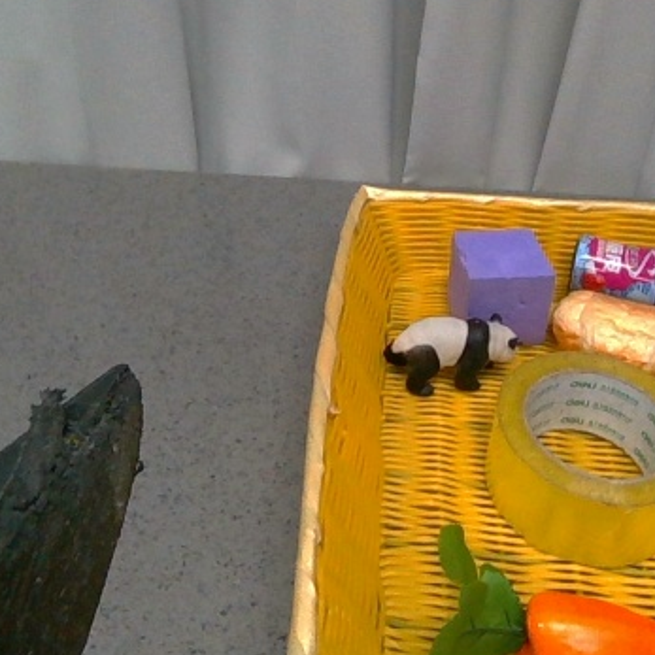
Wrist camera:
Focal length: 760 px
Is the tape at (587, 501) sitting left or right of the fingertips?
right
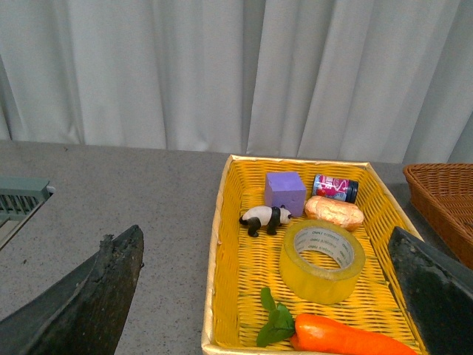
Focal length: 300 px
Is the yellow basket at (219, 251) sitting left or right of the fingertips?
left
